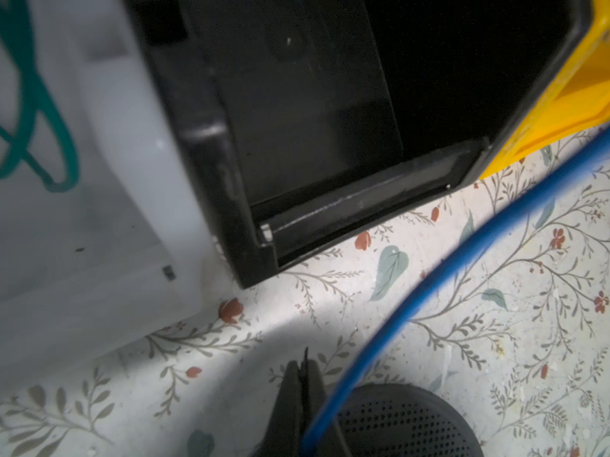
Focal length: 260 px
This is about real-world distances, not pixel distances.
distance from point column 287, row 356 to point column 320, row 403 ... 6.4 cm.
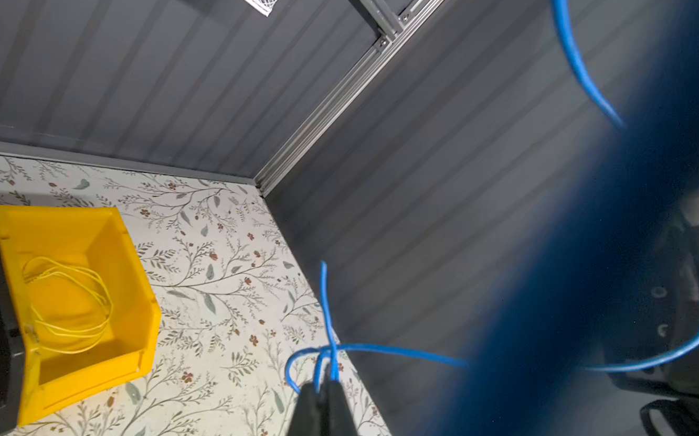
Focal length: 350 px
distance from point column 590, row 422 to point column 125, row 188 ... 80.7 cm.
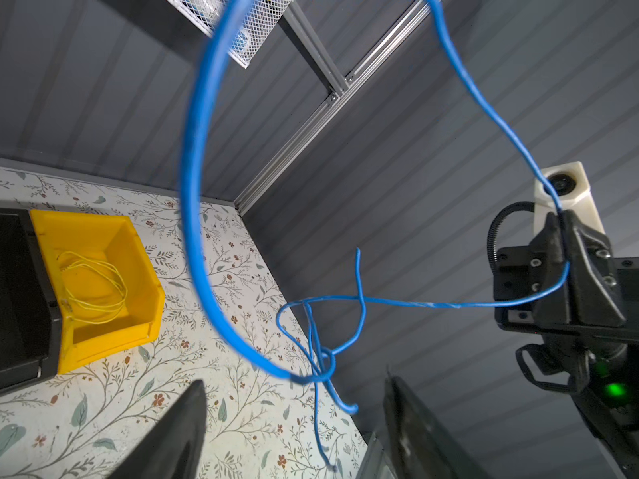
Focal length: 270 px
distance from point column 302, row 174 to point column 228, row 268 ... 34.8 cm.
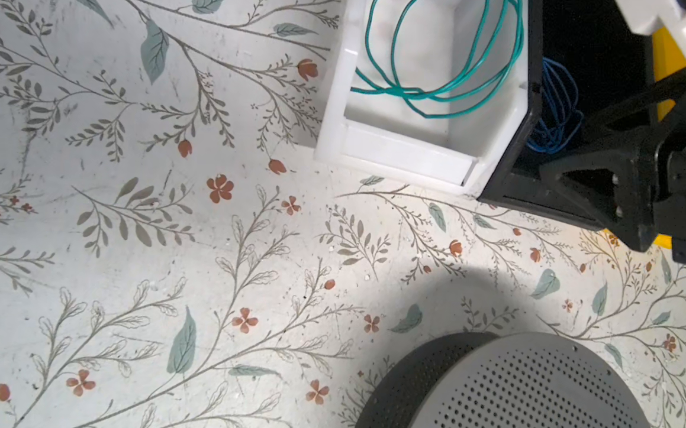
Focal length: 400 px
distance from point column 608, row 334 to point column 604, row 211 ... 15.0 cm.
